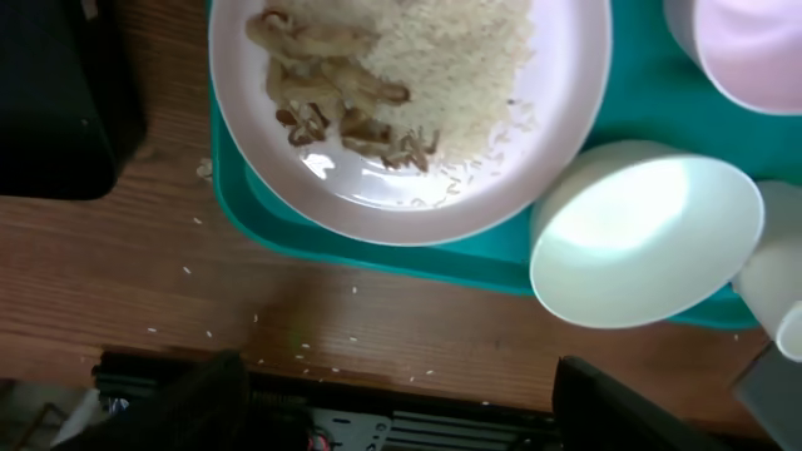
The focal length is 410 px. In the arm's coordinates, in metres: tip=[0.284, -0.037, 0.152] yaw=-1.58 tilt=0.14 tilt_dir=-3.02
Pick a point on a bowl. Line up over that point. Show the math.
Bowl: at (647, 218)
Going straight down, the gripper lands at: (396, 141)
Gap right in the picture ≈ 0.160 m
Gap up in the picture ≈ -0.057 m
Picture right, in the arm's axes = (cos(yaw), sin(yaw)) = (cos(-1.58), sin(-1.58)) = (-0.009, -1.000)
Picture up, in the arm's axes = (-sin(yaw), cos(yaw)) = (1.000, -0.009)
Move = gap right × picture right + gap up × picture up = 0.160 × (-0.009, -1.000) + (-0.057) × (1.000, -0.009) = (-0.058, -0.159) m
New position = tip + move = (0.284, -0.037) + (-0.058, -0.159) = (0.226, -0.196) m
Length of the move = √((-0.058)² + (-0.159)²) = 0.169 m
Lined up to begin with (within 0.02 m)? 0.169 ≥ 0.02, so no
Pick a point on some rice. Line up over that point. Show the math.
Rice: at (449, 50)
Going straight down, the gripper lands at: (396, 141)
Gap right in the picture ≈ 0.025 m
Gap up in the picture ≈ 0.043 m
Picture right, in the arm's axes = (cos(yaw), sin(yaw)) = (cos(-1.58), sin(-1.58)) = (-0.009, -1.000)
Picture up, in the arm's axes = (-sin(yaw), cos(yaw)) = (1.000, -0.009)
Move = gap right × picture right + gap up × picture up = 0.025 × (-0.009, -1.000) + 0.043 × (1.000, -0.009) = (0.043, -0.025) m
New position = tip + move = (0.284, -0.037) + (0.043, -0.025) = (0.327, -0.062) m
Length of the move = √(0.043² + (-0.025)²) = 0.050 m
Lined up to begin with (within 0.02 m)? 0.050 ≥ 0.02, so no
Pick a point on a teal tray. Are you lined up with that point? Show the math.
Teal tray: at (664, 107)
Going straight down, the gripper lands at: (396, 141)
Gap right in the picture ≈ 0.146 m
Gap up in the picture ≈ 0.013 m
Picture right, in the arm's axes = (cos(yaw), sin(yaw)) = (cos(-1.58), sin(-1.58)) = (-0.009, -1.000)
Picture up, in the arm's axes = (-sin(yaw), cos(yaw)) = (1.000, -0.009)
Move = gap right × picture right + gap up × picture up = 0.146 × (-0.009, -1.000) + 0.013 × (1.000, -0.009) = (0.012, -0.146) m
New position = tip + move = (0.284, -0.037) + (0.012, -0.146) = (0.296, -0.183) m
Length of the move = √(0.012² + (-0.146)²) = 0.146 m
Lined up (within 0.02 m)? 0.146 ≥ 0.02, so no
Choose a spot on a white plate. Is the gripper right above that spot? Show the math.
White plate: at (389, 207)
Going straight down, the gripper lands at: (396, 141)
Gap right in the picture ≈ -0.005 m
Gap up in the picture ≈ -0.048 m
Picture right, in the arm's axes = (cos(yaw), sin(yaw)) = (cos(-1.58), sin(-1.58)) = (-0.009, -1.000)
Picture up, in the arm's axes = (-sin(yaw), cos(yaw)) = (1.000, -0.009)
Move = gap right × picture right + gap up × picture up = -0.005 × (-0.009, -1.000) + (-0.048) × (1.000, -0.009) = (-0.048, 0.005) m
New position = tip + move = (0.284, -0.037) + (-0.048, 0.005) = (0.236, -0.032) m
Length of the move = √((-0.048)² + 0.005²) = 0.048 m
Lined up (within 0.02 m)? 0.048 ≥ 0.02, so no
